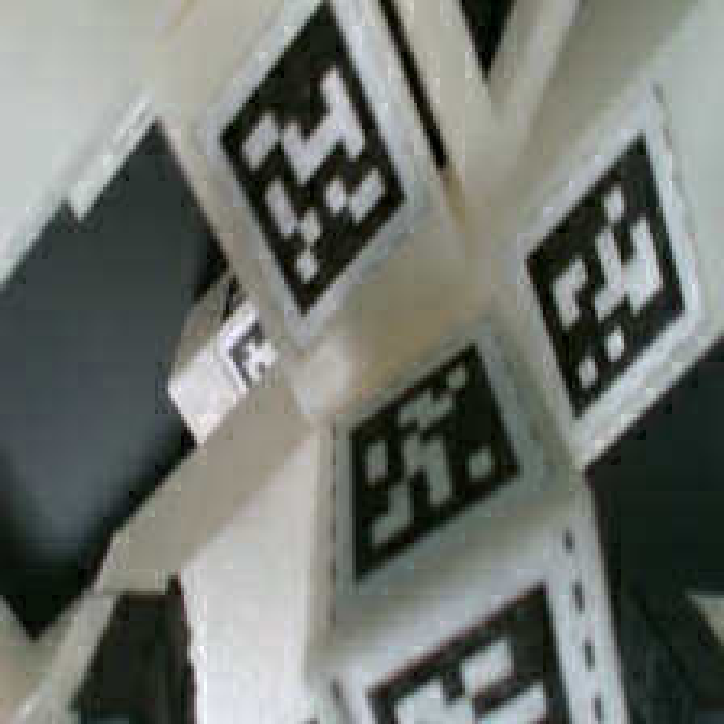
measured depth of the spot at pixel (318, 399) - 0.084 meters.
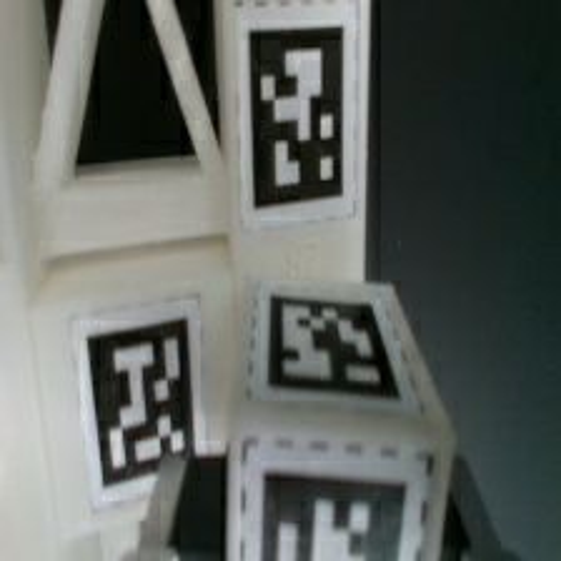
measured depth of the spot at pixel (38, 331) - 0.079 meters.
